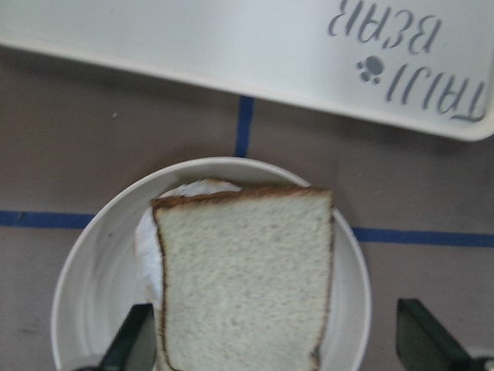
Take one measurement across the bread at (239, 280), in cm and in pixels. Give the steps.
Real size ≈ 9.8 cm
Edge pixels: (163, 282), (331, 278)
Size in the image = √((331 − 163)² + (282 − 278)²) = 168 px
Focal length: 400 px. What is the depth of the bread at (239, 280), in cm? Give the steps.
Distance from the camera = focal length × real size / size in the image = 400 × 9.8 / 168 = 23.3 cm
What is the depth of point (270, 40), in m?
0.27
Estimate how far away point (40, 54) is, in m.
0.25
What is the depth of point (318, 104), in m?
0.27
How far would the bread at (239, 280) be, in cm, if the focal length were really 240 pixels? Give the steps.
Distance from the camera = focal length × real size / size in the image = 240 × 9.8 / 168 = 14.0 cm
